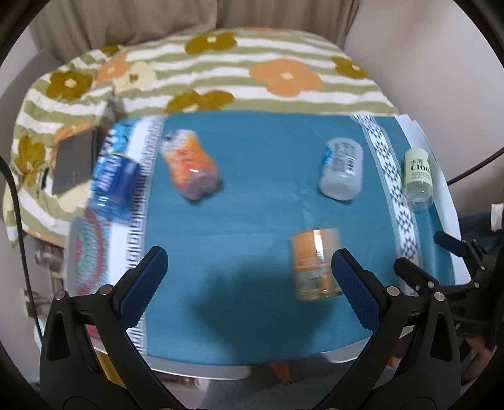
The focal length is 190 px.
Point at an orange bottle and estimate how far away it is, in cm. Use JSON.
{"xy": [192, 167], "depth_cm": 22.0}
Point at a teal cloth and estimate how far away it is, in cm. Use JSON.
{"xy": [258, 196], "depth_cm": 27.2}
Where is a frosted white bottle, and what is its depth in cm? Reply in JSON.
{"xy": [342, 169], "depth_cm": 22.8}
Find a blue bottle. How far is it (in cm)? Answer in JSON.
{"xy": [115, 181], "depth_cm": 20.9}
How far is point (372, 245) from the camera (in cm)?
24.8
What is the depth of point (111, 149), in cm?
29.2
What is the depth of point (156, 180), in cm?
27.4
